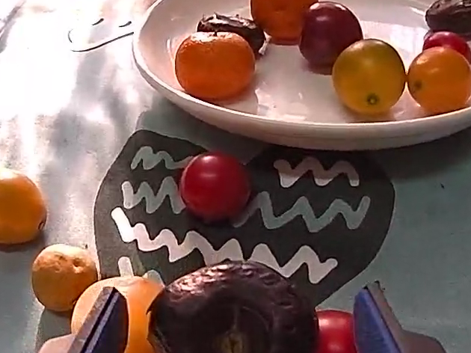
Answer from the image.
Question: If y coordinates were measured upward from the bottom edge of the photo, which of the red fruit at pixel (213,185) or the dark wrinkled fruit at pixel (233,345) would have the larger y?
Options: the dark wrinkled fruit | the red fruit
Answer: the red fruit

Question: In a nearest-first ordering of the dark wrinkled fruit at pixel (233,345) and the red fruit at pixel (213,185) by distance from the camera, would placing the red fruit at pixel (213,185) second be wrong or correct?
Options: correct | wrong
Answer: correct

